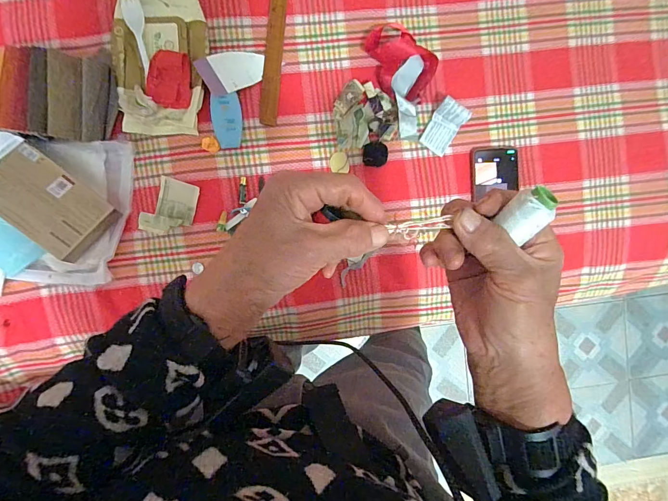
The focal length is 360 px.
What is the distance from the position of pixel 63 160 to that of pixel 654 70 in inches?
38.12

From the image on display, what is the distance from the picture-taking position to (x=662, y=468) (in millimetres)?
1434

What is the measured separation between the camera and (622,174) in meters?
0.606

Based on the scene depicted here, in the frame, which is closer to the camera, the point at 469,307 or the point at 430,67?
the point at 469,307

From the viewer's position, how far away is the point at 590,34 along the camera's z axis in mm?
605

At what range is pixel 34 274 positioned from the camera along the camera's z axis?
21.37 inches

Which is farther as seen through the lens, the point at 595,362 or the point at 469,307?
the point at 595,362

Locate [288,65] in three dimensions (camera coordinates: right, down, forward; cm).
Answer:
(-7.2, -29.3, 57.3)

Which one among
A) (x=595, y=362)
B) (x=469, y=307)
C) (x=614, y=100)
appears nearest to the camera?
(x=469, y=307)

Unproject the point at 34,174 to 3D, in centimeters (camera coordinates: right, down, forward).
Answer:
(-41.8, -10.7, 50.4)

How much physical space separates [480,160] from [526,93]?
135mm

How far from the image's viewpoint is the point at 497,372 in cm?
26.2

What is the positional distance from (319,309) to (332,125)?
30.1 cm

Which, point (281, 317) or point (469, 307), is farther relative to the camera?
point (281, 317)

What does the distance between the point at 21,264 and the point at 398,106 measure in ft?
2.022

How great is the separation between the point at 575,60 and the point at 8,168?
88.9cm

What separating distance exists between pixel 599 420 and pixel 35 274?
1754 millimetres

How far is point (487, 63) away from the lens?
0.595 meters

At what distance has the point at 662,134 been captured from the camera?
0.615 meters

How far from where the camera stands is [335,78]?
58.2cm

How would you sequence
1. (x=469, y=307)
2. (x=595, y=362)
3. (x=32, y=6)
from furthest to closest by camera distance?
(x=595, y=362) > (x=32, y=6) > (x=469, y=307)

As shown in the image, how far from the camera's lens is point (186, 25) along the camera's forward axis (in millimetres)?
542

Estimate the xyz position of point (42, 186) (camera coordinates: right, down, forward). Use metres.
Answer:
(-0.409, -0.090, 0.505)
